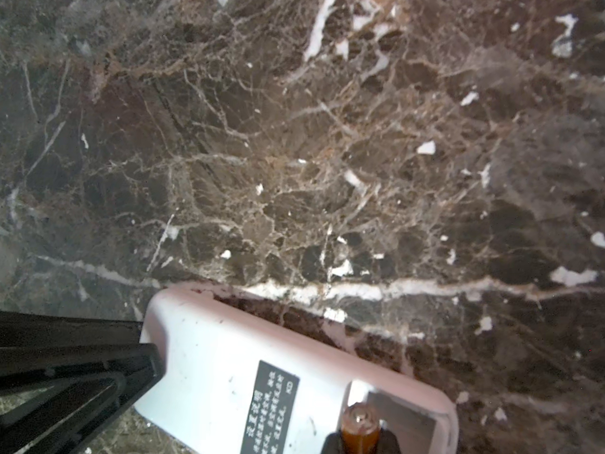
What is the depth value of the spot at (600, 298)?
About 8.0 cm.
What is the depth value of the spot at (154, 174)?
About 18.0 cm.
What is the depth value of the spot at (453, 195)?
About 10.5 cm.
